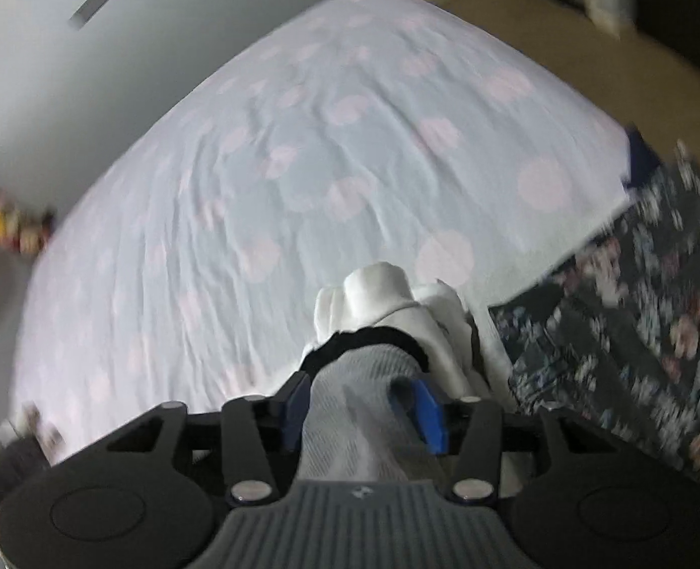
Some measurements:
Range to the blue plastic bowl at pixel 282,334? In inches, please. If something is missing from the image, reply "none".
none
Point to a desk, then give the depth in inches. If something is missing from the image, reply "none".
none
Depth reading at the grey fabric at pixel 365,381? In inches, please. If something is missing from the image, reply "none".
5.2
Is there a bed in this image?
yes
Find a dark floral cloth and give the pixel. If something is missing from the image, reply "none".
647,305
